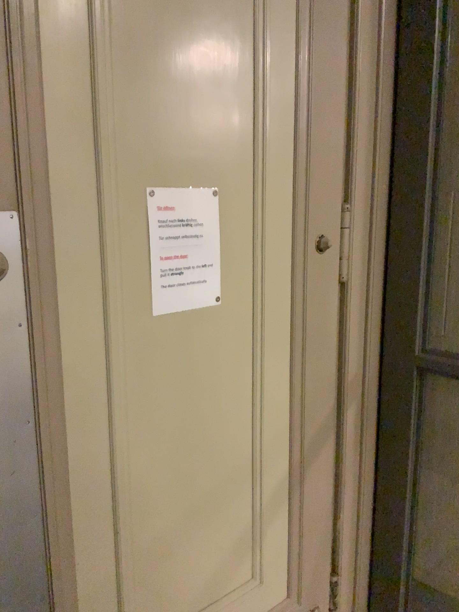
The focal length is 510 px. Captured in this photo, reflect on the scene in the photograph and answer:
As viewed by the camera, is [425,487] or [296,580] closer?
[296,580]

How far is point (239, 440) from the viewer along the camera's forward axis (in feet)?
4.71

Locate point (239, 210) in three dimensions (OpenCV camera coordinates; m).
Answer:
(0.03, -0.23, 1.32)

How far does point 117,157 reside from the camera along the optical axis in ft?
3.56

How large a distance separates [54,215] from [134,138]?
0.25 meters

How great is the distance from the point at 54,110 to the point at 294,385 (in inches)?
38.2

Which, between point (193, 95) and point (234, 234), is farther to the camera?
point (234, 234)

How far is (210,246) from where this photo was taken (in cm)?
128

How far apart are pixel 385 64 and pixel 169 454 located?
1.34 meters

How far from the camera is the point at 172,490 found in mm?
1303

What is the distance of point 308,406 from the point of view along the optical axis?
159cm

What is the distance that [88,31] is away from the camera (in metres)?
1.00

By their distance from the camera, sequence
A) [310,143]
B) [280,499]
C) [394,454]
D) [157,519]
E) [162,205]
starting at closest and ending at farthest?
[162,205] < [157,519] < [310,143] < [280,499] < [394,454]

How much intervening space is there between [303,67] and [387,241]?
0.63 meters

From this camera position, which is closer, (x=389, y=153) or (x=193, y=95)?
(x=193, y=95)

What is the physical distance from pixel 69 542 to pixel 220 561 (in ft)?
1.69

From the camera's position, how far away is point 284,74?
1.35 metres

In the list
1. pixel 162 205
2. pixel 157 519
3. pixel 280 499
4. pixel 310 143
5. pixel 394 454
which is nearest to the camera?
pixel 162 205

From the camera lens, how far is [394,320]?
67.7 inches

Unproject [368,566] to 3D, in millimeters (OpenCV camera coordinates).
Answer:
(518, 992, 1883)

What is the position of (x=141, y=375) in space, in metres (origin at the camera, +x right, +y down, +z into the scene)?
(-0.21, 0.18, 1.20)

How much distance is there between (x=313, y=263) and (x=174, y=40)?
2.34 ft

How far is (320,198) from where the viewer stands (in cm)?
151
